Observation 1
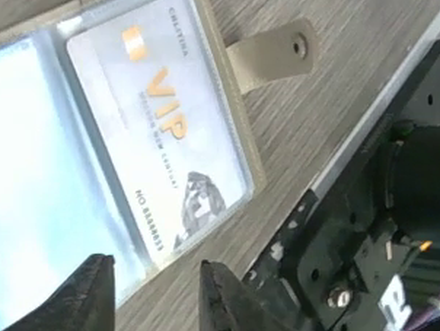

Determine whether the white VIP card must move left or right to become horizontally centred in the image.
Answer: right
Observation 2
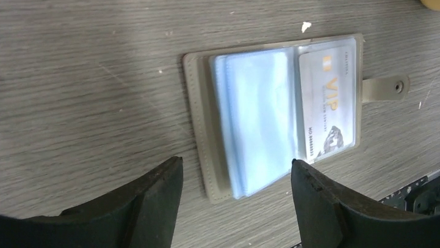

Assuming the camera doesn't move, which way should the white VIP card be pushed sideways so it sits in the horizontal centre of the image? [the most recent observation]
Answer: left
